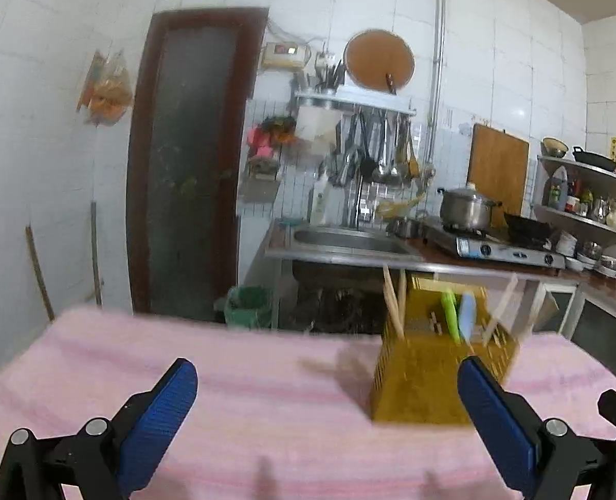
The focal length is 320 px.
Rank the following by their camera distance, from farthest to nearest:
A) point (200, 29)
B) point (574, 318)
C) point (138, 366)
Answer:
point (200, 29), point (574, 318), point (138, 366)

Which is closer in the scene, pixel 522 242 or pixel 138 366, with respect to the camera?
pixel 138 366

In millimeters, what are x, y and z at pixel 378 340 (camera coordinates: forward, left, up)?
(526, -122, -157)

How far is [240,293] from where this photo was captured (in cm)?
152.7

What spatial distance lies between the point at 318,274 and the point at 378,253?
0.237 m

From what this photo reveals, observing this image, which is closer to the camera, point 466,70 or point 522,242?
point 522,242

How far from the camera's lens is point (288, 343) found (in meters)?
0.489

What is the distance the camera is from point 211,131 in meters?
1.484

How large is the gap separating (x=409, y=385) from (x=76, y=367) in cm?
43.6

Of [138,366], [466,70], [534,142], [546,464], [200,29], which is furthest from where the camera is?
[534,142]

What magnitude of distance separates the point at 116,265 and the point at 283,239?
1119mm

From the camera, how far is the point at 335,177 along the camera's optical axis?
148.6 centimetres

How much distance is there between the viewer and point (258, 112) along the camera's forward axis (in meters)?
1.456

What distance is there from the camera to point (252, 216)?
1.588 m

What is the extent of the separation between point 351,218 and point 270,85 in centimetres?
79.3

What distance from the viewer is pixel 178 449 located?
0.258 metres

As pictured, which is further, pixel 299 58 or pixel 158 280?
pixel 158 280

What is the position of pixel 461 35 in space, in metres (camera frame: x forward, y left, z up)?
(1.381, -0.862, 1.276)

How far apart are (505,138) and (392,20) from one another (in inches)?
36.83

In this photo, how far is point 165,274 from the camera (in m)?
1.668

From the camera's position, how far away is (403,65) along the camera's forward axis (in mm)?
1408

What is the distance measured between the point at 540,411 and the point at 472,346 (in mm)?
212

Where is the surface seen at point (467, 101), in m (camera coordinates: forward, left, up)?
(1.488, -0.876, 0.856)
